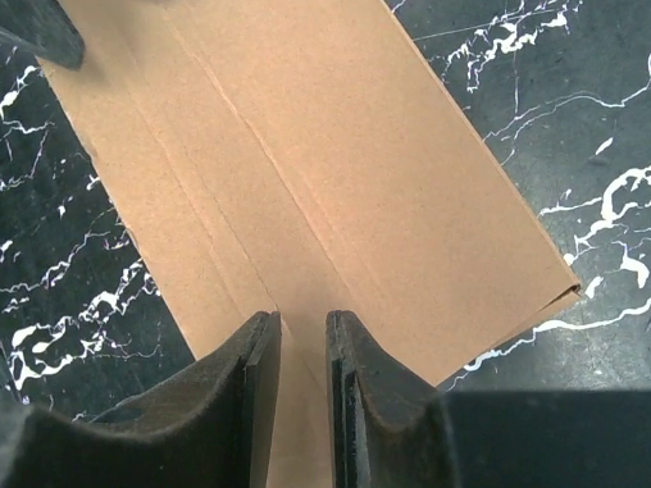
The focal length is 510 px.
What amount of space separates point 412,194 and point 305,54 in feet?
0.25

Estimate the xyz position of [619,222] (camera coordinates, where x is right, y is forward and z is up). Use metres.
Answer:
(0.143, 0.243, 0.011)

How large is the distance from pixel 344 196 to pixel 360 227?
14 millimetres

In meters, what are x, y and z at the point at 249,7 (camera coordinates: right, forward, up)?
(-0.033, 0.218, 0.101)

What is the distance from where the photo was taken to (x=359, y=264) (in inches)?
7.27

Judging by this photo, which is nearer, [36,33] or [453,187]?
[36,33]

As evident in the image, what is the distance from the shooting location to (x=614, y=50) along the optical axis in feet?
0.81

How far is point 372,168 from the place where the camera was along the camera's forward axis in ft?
0.68

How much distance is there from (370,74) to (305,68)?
3.2cm

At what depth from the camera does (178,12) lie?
20.1cm

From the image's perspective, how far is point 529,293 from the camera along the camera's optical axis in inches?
8.32

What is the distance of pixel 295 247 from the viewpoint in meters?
0.18

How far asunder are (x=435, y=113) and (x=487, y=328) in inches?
4.04

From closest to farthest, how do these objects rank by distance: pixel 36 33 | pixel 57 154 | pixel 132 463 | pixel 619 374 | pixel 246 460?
pixel 132 463
pixel 246 460
pixel 36 33
pixel 619 374
pixel 57 154

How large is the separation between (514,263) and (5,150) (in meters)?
0.36

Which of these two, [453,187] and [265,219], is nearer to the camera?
[265,219]

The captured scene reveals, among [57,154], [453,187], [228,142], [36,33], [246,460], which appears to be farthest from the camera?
[57,154]

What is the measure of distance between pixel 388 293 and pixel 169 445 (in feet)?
0.45

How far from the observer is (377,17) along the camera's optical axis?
25.0cm

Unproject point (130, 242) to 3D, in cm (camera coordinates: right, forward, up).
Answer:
(-13.0, 33.5, 0.1)

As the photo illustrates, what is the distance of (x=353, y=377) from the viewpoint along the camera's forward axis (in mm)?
92

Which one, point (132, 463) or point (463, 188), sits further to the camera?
point (463, 188)

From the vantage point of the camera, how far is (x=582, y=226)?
24.9 cm
